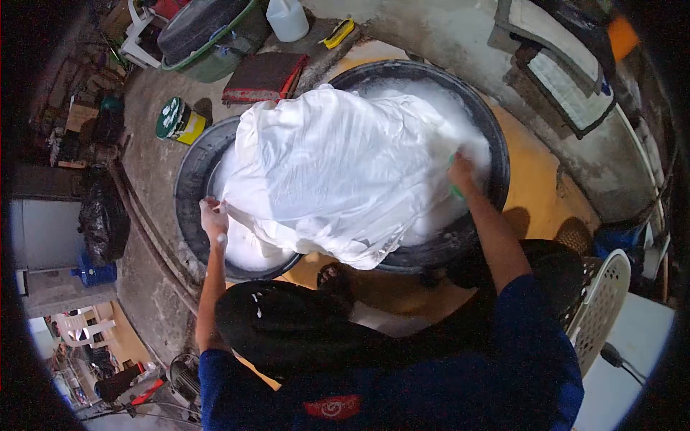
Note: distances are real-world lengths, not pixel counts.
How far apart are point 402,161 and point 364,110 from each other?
0.522ft

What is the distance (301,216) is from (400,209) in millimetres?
236

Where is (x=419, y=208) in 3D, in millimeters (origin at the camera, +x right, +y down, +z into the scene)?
(177, -15, 546)

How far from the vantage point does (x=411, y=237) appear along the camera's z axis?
22.71 inches

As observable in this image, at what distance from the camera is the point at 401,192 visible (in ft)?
1.753

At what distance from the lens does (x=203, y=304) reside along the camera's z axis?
1.077 ft

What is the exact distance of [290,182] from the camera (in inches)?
17.82

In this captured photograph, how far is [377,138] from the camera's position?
0.513 meters

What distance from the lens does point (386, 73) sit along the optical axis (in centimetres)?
48.9

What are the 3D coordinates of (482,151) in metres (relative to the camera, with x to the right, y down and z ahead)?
(0.345, -0.164, 0.485)

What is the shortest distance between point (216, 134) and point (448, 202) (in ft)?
2.378

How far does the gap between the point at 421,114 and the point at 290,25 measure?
672mm

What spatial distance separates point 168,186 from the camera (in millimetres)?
745

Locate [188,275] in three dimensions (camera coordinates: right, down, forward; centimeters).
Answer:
(-70.8, 26.7, 74.1)

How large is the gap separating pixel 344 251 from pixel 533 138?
857 mm

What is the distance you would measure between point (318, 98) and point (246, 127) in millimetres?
223

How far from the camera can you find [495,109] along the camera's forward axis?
2.145 ft

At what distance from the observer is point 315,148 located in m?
0.464
